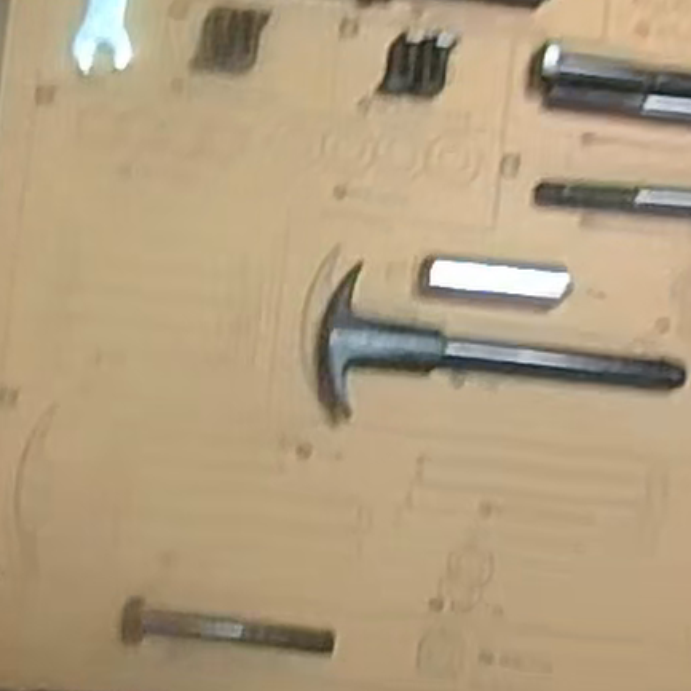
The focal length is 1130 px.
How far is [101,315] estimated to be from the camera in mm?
410

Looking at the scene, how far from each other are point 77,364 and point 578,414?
184 millimetres

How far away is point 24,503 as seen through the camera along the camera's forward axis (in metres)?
0.40

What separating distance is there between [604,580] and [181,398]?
166 millimetres

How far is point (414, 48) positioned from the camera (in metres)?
0.42

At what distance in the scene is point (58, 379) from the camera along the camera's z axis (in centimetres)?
40.7

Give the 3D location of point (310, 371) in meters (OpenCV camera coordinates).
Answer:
(-0.013, 0.009, 0.418)

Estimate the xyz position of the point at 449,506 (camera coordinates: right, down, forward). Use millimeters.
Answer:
(37, 59, 420)

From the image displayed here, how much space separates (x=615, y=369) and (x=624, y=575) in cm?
7.4

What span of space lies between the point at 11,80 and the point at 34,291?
80 millimetres

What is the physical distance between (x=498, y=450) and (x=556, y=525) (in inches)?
1.33

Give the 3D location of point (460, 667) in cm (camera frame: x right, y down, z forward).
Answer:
(4.1, 11.6, 41.4)

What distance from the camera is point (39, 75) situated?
41.2 centimetres

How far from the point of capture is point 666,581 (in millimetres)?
422

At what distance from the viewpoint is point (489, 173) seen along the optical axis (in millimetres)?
427

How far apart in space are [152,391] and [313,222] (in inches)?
3.42

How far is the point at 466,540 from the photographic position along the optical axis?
1.379 ft

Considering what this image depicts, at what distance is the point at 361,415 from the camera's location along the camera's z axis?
1.370 ft
